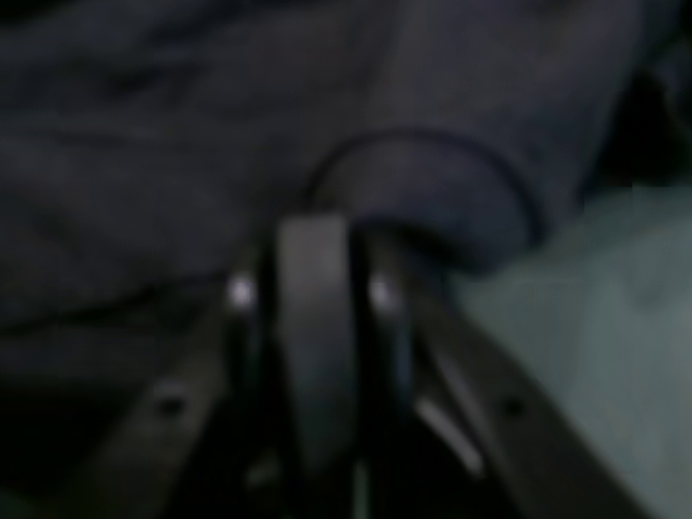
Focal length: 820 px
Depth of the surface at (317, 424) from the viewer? about 98 mm
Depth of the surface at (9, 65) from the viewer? about 270 mm
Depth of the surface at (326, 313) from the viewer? about 100 mm
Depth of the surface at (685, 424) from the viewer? about 239 mm
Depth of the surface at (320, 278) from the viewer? about 102 mm
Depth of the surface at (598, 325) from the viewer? about 253 mm
